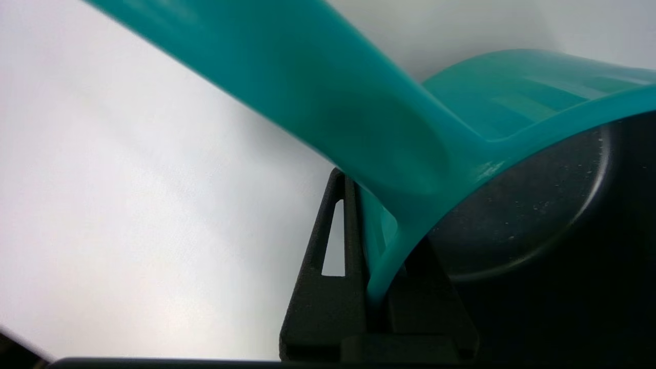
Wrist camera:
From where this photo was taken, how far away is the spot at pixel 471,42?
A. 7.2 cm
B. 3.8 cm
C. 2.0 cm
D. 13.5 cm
D
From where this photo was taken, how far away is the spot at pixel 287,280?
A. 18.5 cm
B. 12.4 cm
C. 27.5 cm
A
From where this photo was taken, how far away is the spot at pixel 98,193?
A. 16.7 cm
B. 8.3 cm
A
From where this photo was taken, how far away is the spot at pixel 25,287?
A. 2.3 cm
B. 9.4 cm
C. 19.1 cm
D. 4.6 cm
C
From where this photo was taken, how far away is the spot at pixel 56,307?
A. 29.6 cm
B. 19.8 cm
B
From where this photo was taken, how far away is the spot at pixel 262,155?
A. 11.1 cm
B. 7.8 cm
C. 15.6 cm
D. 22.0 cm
C
